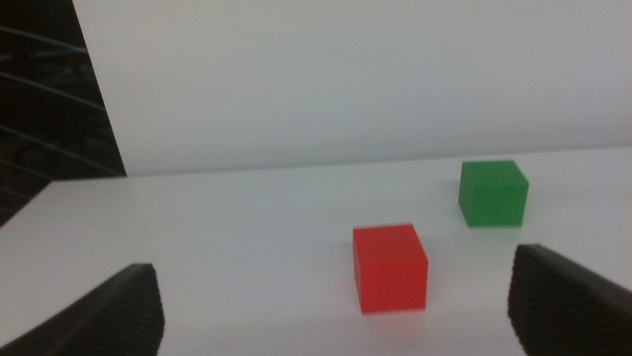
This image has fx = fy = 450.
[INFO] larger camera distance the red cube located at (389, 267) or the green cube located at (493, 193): the green cube
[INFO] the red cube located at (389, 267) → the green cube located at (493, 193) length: 6.3 in
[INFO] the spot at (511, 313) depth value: 4.8 in
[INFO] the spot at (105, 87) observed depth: 22.6 in
